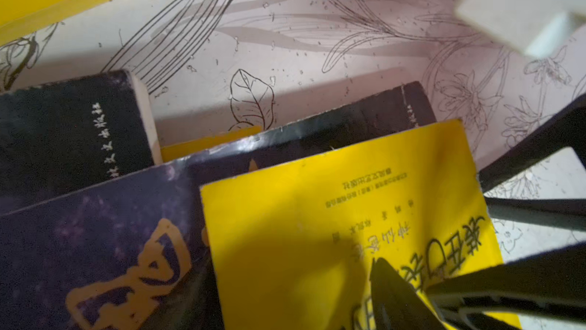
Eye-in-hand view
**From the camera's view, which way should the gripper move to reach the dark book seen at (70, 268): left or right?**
Left.

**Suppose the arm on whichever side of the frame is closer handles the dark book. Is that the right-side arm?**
No.

